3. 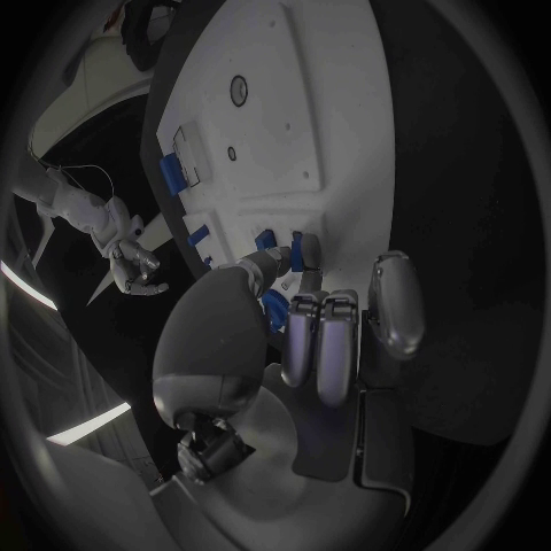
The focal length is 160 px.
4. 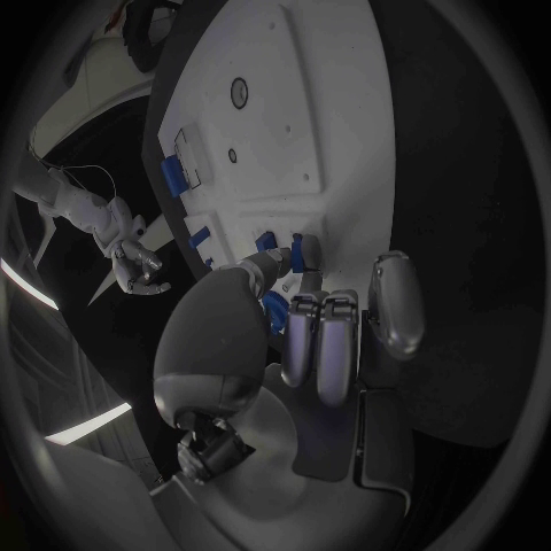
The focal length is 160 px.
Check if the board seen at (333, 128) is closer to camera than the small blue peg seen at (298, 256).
yes

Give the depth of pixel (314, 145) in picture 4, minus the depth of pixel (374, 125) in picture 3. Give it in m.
0.022

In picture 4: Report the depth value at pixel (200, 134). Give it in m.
0.153

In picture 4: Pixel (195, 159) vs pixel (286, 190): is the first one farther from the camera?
yes

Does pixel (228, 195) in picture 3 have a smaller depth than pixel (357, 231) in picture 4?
no

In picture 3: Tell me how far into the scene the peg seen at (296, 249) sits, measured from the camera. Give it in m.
0.128

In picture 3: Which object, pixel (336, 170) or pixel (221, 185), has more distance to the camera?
pixel (221, 185)

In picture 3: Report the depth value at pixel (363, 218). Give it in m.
0.098

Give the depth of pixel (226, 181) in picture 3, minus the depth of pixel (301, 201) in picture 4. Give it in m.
0.046

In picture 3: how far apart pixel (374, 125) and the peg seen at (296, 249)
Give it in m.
0.091

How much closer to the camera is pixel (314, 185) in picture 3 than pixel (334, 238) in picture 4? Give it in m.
0.020

